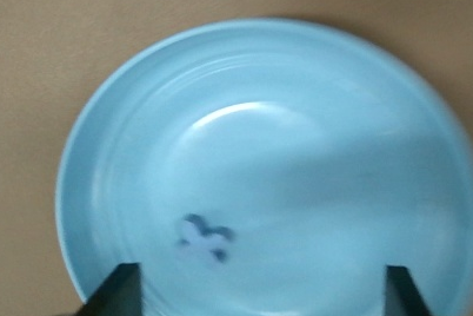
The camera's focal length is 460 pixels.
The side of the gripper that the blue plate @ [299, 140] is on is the right.
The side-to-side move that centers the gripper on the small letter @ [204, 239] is 34mm left.
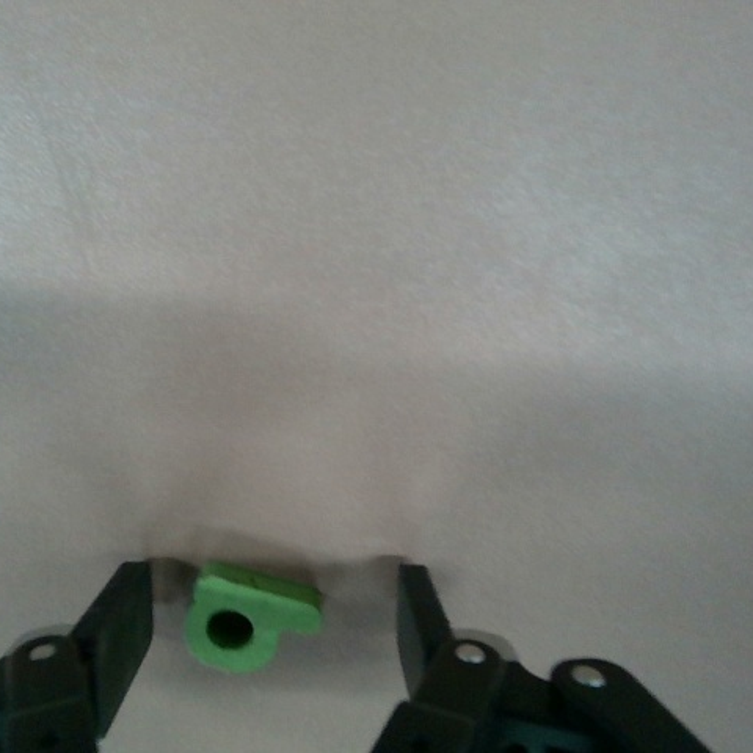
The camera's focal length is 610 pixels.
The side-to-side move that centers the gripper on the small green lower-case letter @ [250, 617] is 5mm left.
